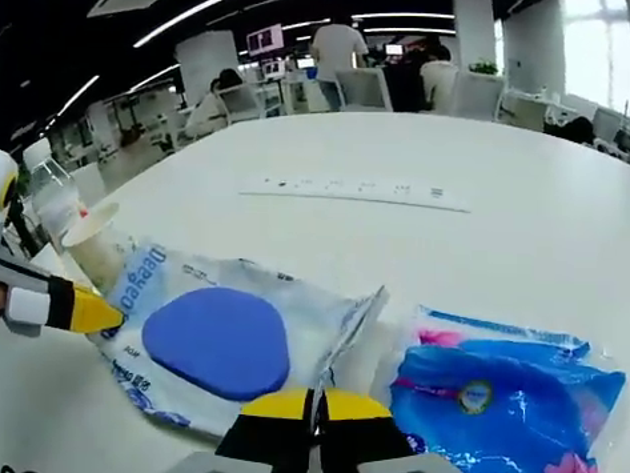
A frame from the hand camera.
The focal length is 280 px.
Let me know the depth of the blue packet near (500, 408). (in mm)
roughly 95 millimetres
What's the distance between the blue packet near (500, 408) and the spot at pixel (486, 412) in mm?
roughly 8 millimetres
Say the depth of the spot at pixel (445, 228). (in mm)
roughly 247 millimetres
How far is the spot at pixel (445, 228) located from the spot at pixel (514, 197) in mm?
roughly 139 millimetres
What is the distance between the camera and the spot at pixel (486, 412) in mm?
roughly 97 millimetres
